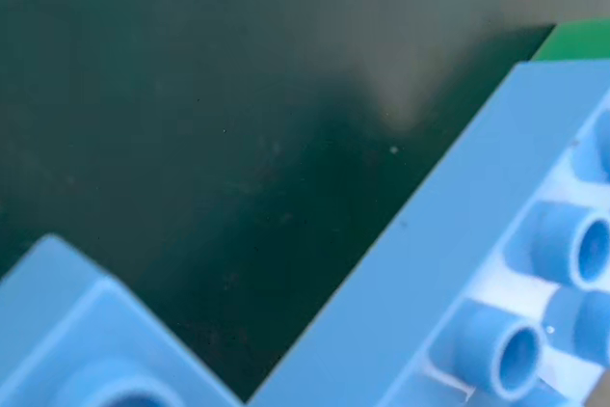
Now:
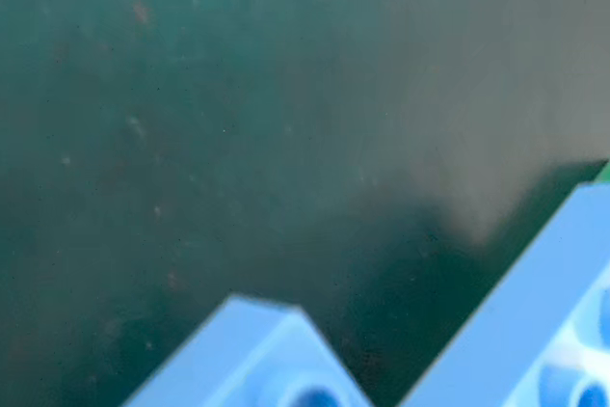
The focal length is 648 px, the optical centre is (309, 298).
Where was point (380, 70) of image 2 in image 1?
out of view
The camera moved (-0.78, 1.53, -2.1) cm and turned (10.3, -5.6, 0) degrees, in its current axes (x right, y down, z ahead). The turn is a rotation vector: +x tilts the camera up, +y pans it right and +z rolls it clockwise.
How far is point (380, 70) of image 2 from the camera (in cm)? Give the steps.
Same point in image 1: out of view, so can't triangulate
Depth by eye: about 11.9 cm
